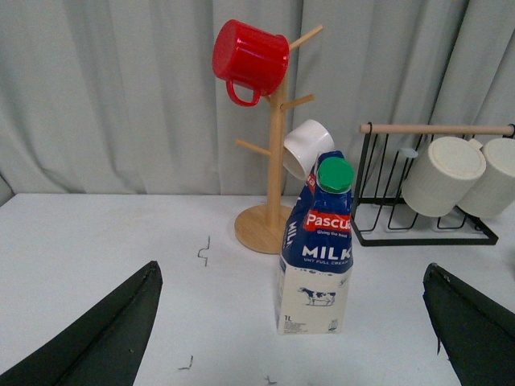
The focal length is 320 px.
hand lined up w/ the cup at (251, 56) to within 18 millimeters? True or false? false
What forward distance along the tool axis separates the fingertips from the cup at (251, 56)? approx. 0.312 meters
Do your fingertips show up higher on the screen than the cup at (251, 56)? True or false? false
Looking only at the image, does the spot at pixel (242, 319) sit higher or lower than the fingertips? lower
